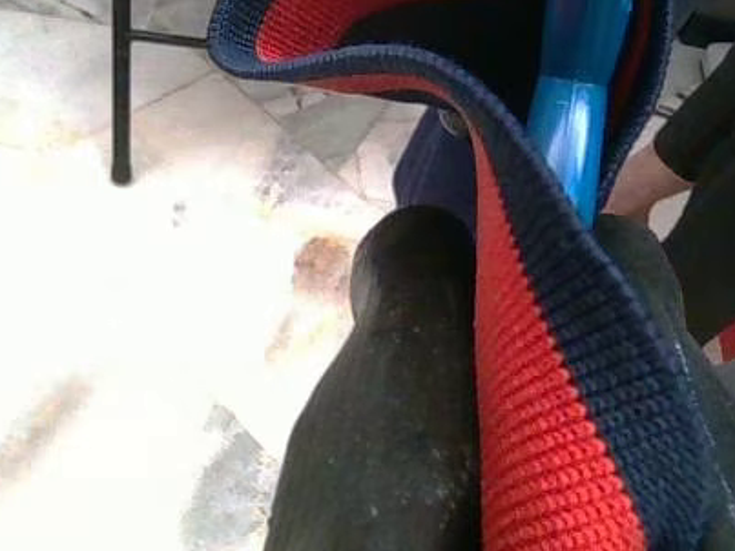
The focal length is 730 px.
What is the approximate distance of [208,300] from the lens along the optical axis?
2.792 feet

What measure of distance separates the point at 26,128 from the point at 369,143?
431 millimetres

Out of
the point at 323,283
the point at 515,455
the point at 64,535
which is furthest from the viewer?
the point at 323,283

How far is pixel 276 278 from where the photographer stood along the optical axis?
2.892 feet

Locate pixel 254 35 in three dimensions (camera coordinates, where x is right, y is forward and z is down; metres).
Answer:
(-0.015, 0.099, -0.033)

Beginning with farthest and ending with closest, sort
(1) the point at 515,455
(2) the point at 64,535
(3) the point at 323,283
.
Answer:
(3) the point at 323,283 > (2) the point at 64,535 > (1) the point at 515,455

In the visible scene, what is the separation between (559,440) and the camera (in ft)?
0.177

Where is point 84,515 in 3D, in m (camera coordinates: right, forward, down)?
(-0.261, 0.720, 0.222)

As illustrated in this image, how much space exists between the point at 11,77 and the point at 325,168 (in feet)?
1.376

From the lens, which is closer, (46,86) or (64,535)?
(64,535)

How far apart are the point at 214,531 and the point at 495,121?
2.413 ft

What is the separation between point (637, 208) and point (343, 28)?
71.0cm

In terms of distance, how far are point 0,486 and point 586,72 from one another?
77.1cm

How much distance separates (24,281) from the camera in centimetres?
82.8

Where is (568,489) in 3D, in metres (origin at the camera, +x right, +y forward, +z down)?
(0.015, 0.054, 0.016)

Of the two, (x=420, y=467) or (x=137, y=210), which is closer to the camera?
(x=420, y=467)

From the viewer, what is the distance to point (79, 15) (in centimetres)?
103.7

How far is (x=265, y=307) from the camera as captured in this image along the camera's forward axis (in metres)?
0.861

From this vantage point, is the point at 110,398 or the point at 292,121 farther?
the point at 292,121

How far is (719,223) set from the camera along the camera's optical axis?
587mm

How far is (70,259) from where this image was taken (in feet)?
2.785

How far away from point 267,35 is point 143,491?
2.336 ft

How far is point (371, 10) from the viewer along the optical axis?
0.098m
